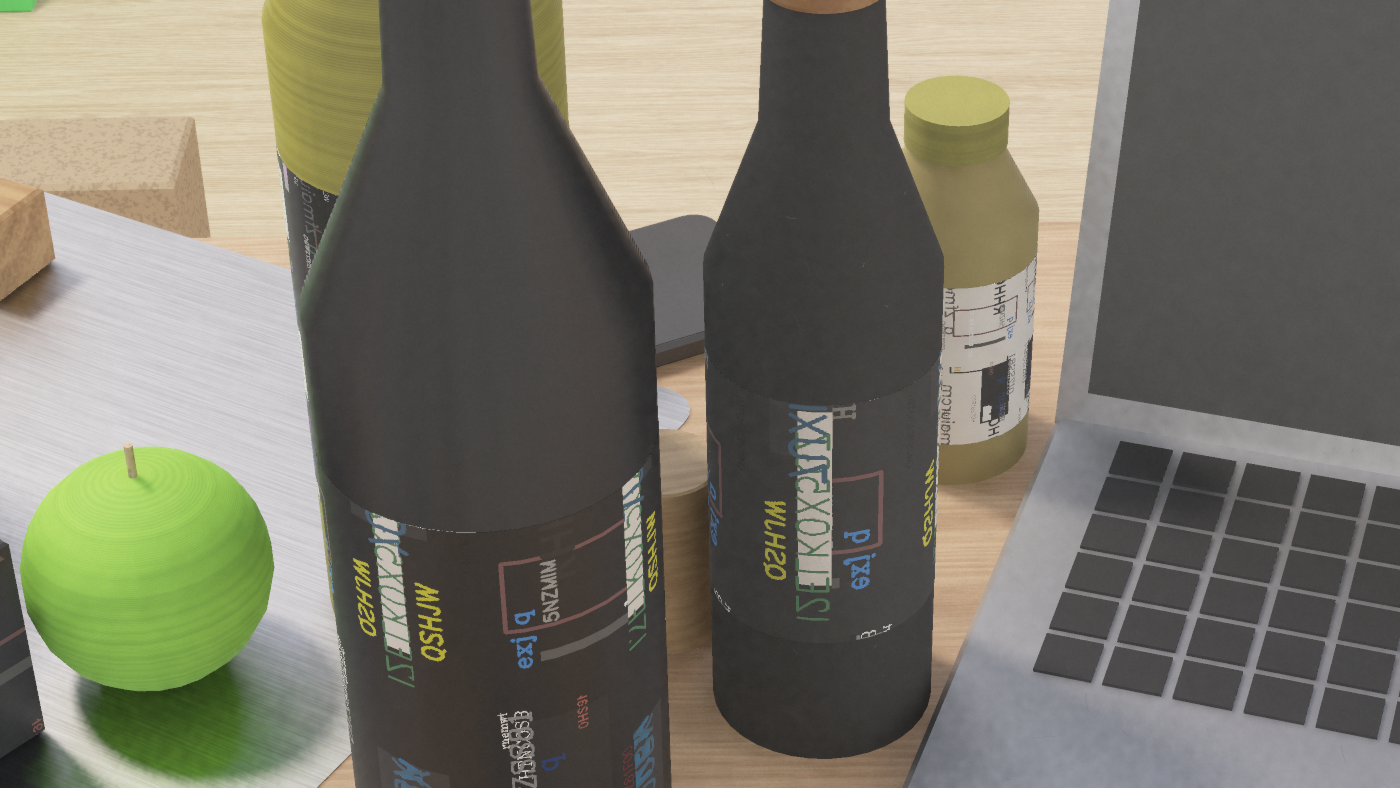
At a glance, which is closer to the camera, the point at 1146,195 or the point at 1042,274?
the point at 1146,195

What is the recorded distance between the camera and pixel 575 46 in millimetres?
2886

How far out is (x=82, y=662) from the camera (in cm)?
77.6

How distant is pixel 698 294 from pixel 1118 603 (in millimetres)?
206

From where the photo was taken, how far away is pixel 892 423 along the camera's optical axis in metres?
0.717

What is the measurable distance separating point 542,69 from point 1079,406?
235mm

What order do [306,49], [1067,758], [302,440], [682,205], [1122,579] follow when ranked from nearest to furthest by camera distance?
[306,49] < [1067,758] < [1122,579] < [302,440] < [682,205]

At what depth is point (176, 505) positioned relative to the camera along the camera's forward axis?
77.1cm

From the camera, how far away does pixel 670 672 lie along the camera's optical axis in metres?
0.804

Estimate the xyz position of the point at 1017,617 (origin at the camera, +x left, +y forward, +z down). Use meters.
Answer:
(-0.088, 0.802, 0.062)

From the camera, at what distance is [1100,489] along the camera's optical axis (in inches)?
33.47

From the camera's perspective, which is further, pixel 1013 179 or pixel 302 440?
pixel 302 440

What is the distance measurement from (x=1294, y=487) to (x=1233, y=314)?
0.178 feet

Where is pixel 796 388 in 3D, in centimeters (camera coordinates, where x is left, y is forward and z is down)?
(-2.4, 70.7, -0.1)

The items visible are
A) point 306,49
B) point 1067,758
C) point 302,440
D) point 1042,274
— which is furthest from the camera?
point 1042,274

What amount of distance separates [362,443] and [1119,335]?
12.90 inches

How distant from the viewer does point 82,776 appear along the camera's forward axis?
0.773 metres

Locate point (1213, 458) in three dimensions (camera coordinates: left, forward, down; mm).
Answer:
(-152, 860, 19)

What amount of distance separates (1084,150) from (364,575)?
2125mm

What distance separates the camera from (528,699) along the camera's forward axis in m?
0.638

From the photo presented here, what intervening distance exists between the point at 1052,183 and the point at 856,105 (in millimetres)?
1991

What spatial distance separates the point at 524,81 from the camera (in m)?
0.584
